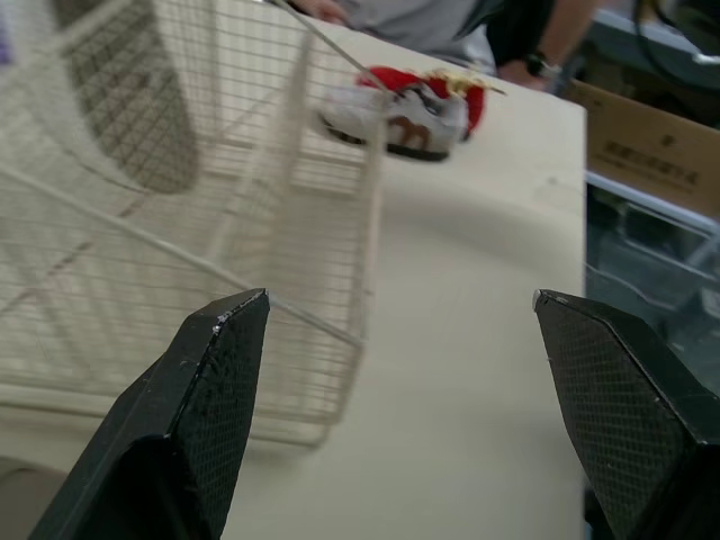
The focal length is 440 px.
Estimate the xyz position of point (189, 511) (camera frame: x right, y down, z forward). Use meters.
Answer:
(-0.024, 0.034, 0.062)

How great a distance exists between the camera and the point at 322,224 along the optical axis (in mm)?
386

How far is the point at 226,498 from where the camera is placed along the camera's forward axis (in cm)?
7.3

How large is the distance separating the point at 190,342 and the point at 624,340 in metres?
0.069

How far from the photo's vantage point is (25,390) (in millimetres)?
242

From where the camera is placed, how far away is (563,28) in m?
0.902

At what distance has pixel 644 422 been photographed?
6.4cm

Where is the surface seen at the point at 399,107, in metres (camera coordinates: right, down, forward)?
(0.040, -0.171, 0.464)

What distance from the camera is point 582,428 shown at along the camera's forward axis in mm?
83

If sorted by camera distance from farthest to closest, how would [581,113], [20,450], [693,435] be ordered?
1. [581,113]
2. [20,450]
3. [693,435]

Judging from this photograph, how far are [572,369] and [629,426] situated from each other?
20mm

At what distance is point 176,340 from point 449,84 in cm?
49.9

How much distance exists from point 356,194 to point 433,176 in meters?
0.103

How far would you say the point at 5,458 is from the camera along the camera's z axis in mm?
224

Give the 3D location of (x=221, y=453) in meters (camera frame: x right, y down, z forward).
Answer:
(-0.023, 0.029, 0.070)

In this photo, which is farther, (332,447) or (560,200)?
(560,200)

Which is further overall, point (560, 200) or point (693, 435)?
point (560, 200)

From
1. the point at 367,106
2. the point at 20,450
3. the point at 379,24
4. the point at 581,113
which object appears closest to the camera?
the point at 20,450

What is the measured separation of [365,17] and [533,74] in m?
0.384

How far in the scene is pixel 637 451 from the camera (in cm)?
6.6

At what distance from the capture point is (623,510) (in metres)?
0.068

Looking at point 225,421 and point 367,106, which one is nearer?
point 225,421

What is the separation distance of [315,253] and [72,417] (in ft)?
0.641
